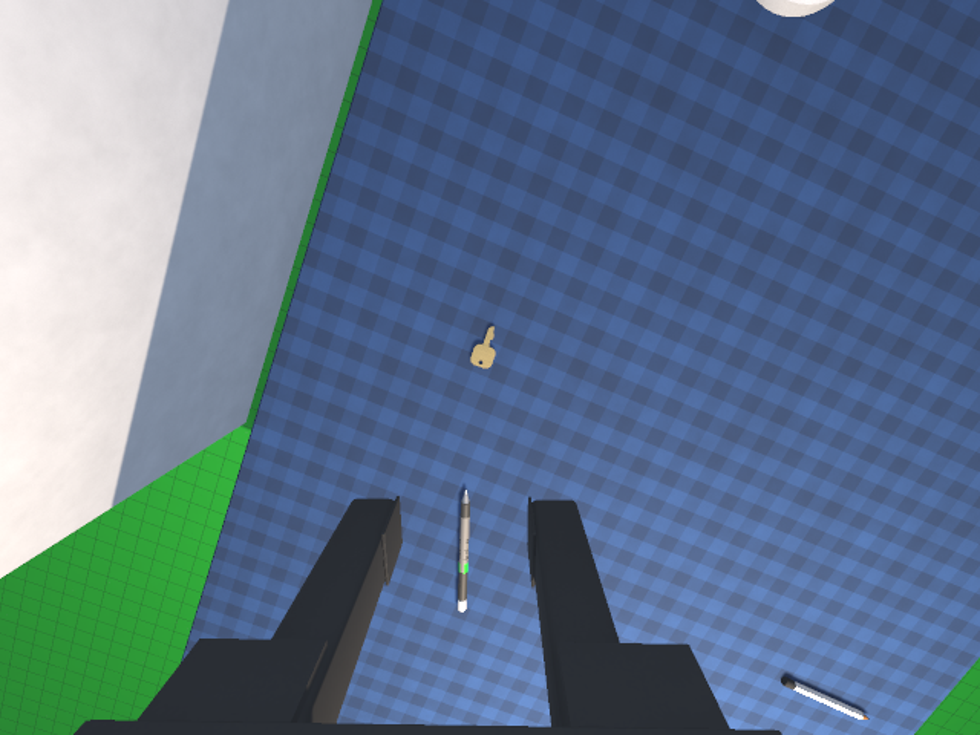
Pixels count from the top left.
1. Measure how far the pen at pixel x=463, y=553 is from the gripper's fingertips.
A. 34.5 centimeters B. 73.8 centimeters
A.
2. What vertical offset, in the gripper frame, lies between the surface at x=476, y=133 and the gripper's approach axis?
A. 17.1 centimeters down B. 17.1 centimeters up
B.
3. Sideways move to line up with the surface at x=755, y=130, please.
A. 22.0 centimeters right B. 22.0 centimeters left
A.
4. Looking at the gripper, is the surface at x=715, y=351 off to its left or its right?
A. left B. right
B.
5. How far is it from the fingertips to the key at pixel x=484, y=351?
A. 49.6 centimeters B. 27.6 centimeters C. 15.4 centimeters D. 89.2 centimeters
B.
